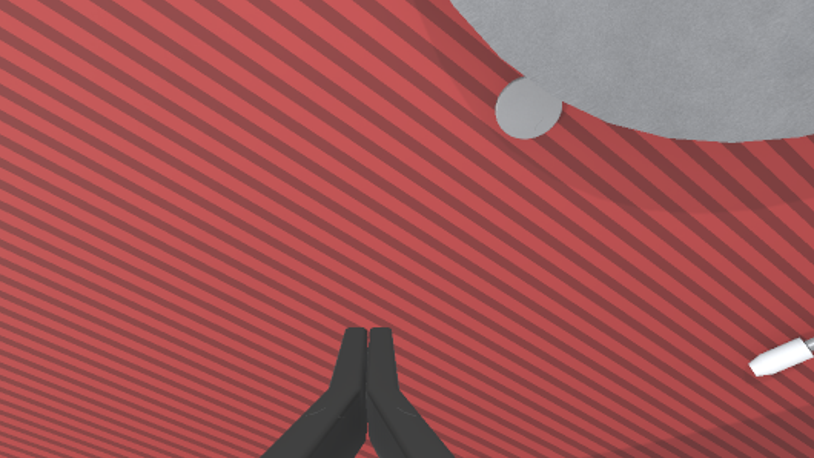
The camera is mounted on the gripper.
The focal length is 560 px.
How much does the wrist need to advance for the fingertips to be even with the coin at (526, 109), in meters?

0.107 meters.

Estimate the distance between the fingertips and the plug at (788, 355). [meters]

0.247 meters.

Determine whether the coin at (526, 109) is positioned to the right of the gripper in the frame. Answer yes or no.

Yes.

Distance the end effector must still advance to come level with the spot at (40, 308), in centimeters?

10.8 centimeters.

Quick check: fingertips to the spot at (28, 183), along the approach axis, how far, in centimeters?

10.7 centimeters.

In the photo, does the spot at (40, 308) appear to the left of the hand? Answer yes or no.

Yes.

